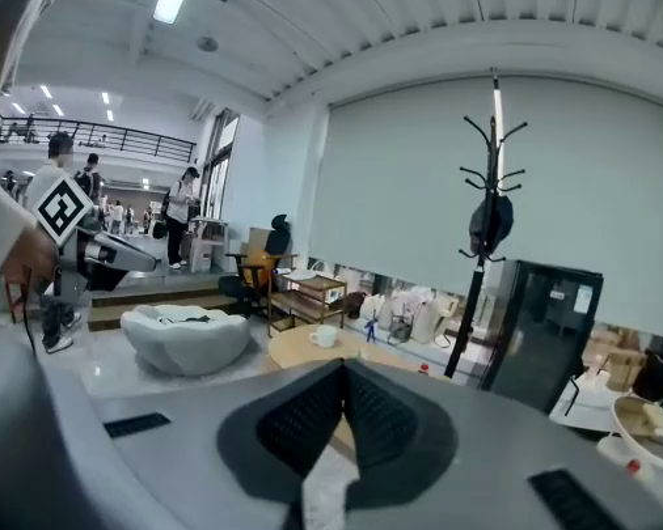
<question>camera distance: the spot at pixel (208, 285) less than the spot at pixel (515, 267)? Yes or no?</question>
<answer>no</answer>
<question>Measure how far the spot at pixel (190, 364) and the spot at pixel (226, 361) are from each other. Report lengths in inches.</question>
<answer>Best guess: 10 inches.</answer>
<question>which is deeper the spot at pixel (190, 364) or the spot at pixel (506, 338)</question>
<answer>That's the spot at pixel (190, 364).</answer>
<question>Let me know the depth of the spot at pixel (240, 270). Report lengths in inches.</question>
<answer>About 85 inches from the camera.</answer>
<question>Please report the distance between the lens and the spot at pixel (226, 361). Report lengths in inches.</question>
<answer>Somewhere near 50 inches.</answer>
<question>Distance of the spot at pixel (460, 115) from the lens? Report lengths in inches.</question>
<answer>Approximately 45 inches.</answer>
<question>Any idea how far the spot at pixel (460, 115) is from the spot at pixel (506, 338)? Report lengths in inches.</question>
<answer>64 inches or so.</answer>
